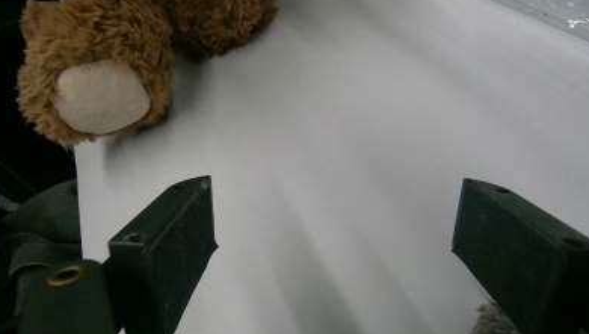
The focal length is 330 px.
camera to the spot at pixel 367,213 distance pls
Use centimeters. No need to be exact. Answer in a sentence.

In this image, the depth of the spot at pixel 367,213 is roughly 15 cm.

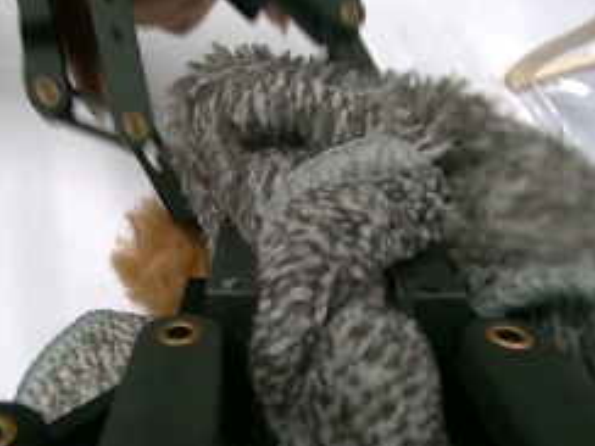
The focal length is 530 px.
camera to the grey cloth at 354,220 distance pls
Use centimeters. No need to be exact. Answer in a sentence.

In this image, the depth of the grey cloth at 354,220 is roughly 8 cm.

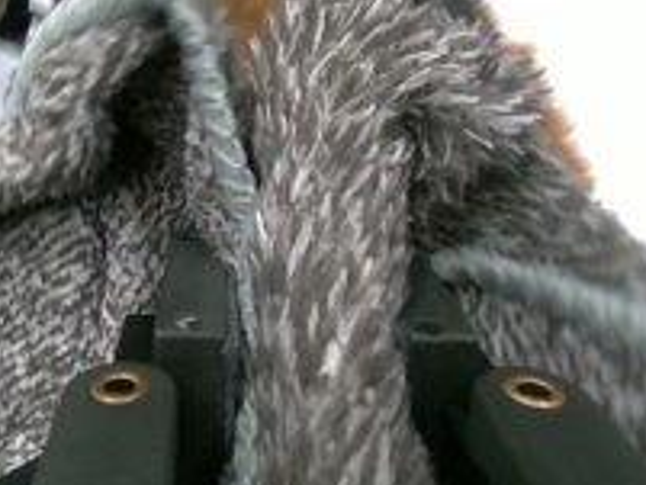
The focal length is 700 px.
camera to the spot at pixel 551,229 distance pls
Use centimeters. No need to be exact. Answer in a sentence.

In this image, the depth of the spot at pixel 551,229 is roughly 10 cm.

